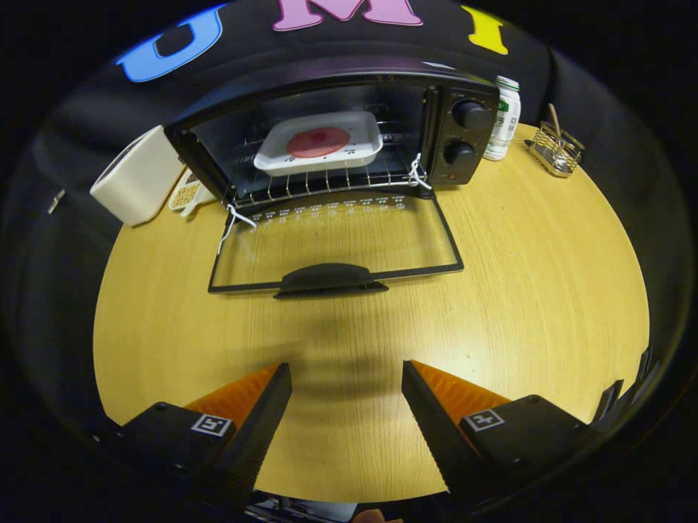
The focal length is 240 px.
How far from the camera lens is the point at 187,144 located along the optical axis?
0.17 metres

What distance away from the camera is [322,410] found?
20.0 cm

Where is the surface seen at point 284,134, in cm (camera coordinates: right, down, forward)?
(-8.8, -20.3, 27.8)

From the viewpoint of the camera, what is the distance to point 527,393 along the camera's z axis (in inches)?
6.55

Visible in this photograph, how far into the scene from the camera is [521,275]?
0.23 metres

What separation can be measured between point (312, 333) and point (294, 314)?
0.03 metres

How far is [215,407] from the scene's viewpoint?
7.8 cm

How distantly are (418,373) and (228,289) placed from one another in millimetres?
229

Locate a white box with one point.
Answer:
(137, 178)

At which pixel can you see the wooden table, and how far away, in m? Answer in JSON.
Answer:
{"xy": [530, 290], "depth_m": 0.224}

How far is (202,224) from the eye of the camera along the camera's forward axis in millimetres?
341

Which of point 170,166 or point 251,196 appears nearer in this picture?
point 251,196

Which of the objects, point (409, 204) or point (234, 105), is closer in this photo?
point (234, 105)

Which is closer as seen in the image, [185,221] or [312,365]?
[312,365]

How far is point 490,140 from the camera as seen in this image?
1.000 ft

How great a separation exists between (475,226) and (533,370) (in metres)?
0.22

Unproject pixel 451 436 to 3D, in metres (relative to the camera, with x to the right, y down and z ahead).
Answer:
(0.039, 0.074, 0.058)

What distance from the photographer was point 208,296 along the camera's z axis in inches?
10.98

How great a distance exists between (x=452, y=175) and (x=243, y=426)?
33.6cm
